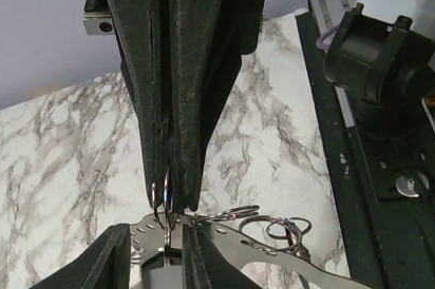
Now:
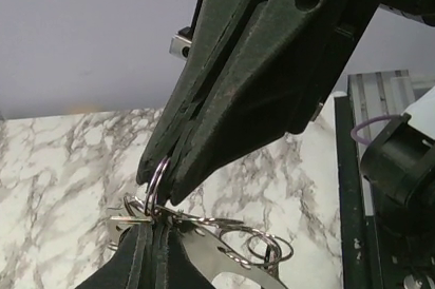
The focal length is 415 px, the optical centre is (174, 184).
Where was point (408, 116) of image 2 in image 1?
[360, 6]
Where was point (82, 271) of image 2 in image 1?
[72, 250]
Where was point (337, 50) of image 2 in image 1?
moved
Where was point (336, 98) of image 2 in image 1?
[297, 16]
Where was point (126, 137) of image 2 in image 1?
[92, 107]
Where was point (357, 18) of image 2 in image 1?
moved
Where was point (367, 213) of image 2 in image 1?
[348, 125]
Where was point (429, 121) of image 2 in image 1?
[383, 5]
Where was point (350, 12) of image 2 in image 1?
moved
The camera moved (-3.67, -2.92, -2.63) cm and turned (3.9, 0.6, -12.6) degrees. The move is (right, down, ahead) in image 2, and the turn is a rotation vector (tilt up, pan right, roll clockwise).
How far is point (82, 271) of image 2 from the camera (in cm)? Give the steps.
Same point in image 1: (72, 250)
Lens distortion: small
Without the rotation = (72, 250) rotated by (-3.9, -0.6, 12.6) degrees = (51, 254)
Disparity in x = 51 − 82 = -31 px
Pixels from centre = 51 − 174 = -123 px
Depth = (focal length × move right − pixels from centre × move ahead) / disparity = (415 × (-3.67) − (-123) × (-2.63)) / (-31) = (-1523.05 − 323.49) / (-31) = -1846.54 / (-31) = 59.6 cm
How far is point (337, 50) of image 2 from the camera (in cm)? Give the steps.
Same point in image 1: it moved, so can't triangulate
Depth by eye ≈ 16.4 cm
